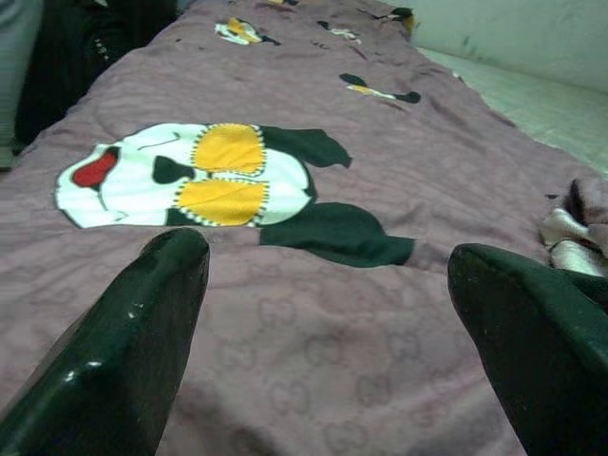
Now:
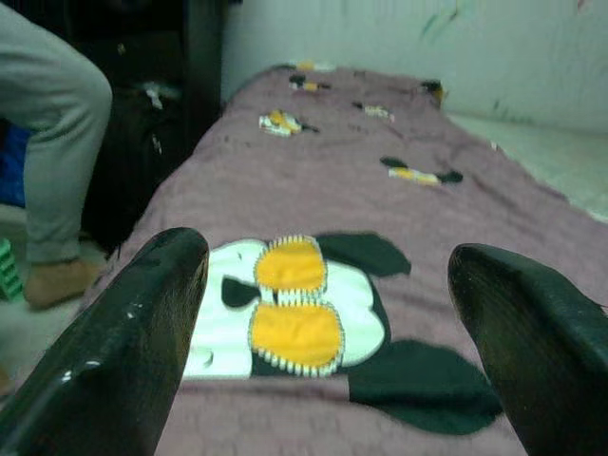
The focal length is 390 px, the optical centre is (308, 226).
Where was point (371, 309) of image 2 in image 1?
[304, 190]
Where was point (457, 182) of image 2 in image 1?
[414, 103]
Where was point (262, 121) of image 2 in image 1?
[219, 28]
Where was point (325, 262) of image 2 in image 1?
[265, 152]
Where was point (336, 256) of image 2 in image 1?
[277, 147]
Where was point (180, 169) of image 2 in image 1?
[121, 61]
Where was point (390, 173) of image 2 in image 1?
[348, 87]
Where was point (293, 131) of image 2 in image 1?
[251, 41]
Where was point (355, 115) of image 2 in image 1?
[320, 33]
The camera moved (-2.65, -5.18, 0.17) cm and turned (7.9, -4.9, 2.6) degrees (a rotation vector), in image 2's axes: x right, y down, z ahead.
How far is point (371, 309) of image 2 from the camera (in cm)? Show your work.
Match in image 1: (304, 190)
Lens distortion: small
Corrected for the turn = (304, 190) rotated by (-7.9, 4.9, -2.6) degrees = (337, 243)
Parallax in y = 243 − 309 = -66 px
Pixels from centre = 243 − 226 = 17 px
Depth = (focal length × move down − pixels from centre × move ahead) / parallax = (390 × (-5.18) − 17 × 0.17) / (-66) = (-2020.2 − 2.89) / (-66) = -2023.09 / (-66) = 30.7 cm
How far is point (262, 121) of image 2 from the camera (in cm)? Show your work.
Match in image 1: (219, 28)
Lens distortion: small
Corrected for the turn = (219, 28) rotated by (-7.9, 4.9, -2.6) degrees = (250, 97)
Parallax in y = 97 − 121 = -24 px
Pixels from centre = 97 − 226 = -129 px
Depth = (focal length × move down − pixels from centre × move ahead) / parallax = (390 × (-5.18) − (-129) × 0.17) / (-24) = (-2020.2 − (-21.93)) / (-24) = -1998.27 / (-24) = 83.3 cm
